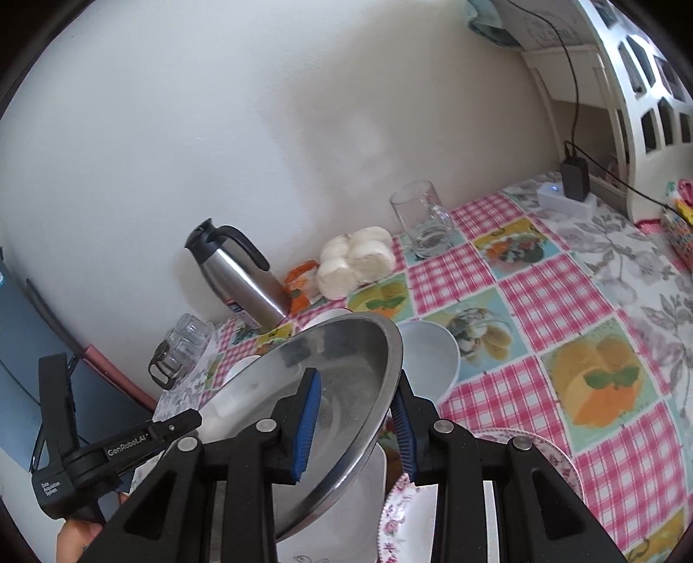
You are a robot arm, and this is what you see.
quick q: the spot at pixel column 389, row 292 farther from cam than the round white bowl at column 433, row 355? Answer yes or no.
yes

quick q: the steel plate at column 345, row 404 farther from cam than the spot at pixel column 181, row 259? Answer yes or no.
no

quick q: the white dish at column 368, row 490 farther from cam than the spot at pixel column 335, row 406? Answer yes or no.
yes

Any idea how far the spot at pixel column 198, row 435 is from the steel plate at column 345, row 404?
15.4 cm

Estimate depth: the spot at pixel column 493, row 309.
30.7 cm

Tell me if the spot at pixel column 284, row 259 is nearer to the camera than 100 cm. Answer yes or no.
yes

